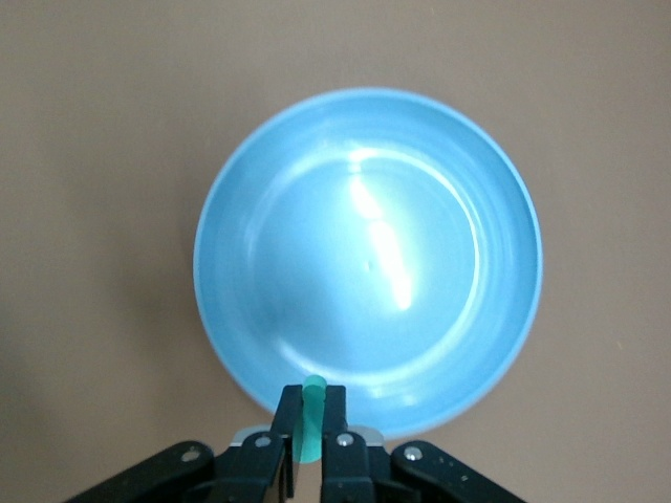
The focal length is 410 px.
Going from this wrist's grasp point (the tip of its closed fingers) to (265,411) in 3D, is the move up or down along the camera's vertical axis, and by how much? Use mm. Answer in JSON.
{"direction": "down", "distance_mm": 37}

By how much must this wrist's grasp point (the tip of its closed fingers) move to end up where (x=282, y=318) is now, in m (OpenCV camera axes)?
(-0.024, -0.025, 0.083)

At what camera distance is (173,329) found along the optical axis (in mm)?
249

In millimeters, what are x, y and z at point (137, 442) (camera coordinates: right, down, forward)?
(-126, 117, 253)

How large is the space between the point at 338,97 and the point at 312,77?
0.03 m

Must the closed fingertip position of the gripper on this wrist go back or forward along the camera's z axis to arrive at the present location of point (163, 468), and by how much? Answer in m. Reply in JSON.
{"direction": "back", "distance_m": 0.061}

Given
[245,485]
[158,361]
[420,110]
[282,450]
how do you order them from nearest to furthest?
[245,485] < [282,450] < [420,110] < [158,361]

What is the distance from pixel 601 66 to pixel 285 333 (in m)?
0.26

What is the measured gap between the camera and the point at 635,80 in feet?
0.85

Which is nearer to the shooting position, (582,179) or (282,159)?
(282,159)

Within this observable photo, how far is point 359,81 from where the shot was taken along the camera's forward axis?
24.6 cm

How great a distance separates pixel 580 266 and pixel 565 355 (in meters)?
0.06

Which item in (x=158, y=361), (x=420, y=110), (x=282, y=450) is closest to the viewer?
(x=282, y=450)

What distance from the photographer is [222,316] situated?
233 mm

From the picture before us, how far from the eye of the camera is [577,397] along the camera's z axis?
0.28 meters

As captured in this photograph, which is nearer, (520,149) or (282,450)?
(282,450)

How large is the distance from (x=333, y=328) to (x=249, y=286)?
5.8cm

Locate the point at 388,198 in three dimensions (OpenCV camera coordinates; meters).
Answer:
(0.030, -0.035, 0.248)

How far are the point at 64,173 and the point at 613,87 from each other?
0.34 m

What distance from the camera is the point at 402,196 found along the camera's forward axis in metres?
0.25

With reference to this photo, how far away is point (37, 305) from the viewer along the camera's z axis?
9.53 inches

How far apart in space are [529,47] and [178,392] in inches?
12.12

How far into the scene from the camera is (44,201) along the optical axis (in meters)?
0.24

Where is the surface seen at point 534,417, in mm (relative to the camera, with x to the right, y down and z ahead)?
(133, 110, 273)

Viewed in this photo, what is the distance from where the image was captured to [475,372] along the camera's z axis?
0.810 feet

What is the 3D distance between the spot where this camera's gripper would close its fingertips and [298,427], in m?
0.03

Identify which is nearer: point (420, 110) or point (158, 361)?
point (420, 110)
